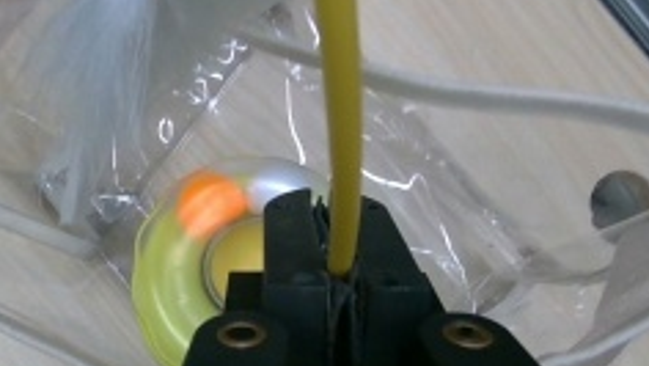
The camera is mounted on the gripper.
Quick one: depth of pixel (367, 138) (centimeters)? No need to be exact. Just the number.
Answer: 38
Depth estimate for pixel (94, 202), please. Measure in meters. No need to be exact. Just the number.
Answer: 0.34
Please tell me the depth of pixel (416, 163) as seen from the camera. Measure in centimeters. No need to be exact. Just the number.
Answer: 39
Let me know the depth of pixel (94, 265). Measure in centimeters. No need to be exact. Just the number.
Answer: 34
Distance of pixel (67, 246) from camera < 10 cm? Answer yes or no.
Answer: no
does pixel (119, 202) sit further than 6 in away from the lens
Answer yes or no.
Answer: yes
